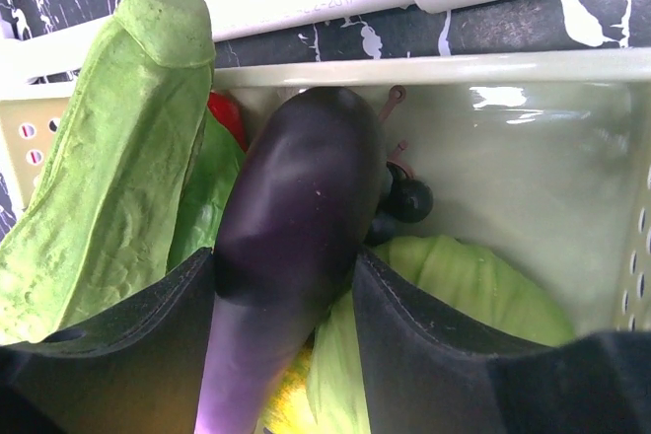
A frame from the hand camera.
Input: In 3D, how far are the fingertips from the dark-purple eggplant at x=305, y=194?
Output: Estimated at 3.2 cm.
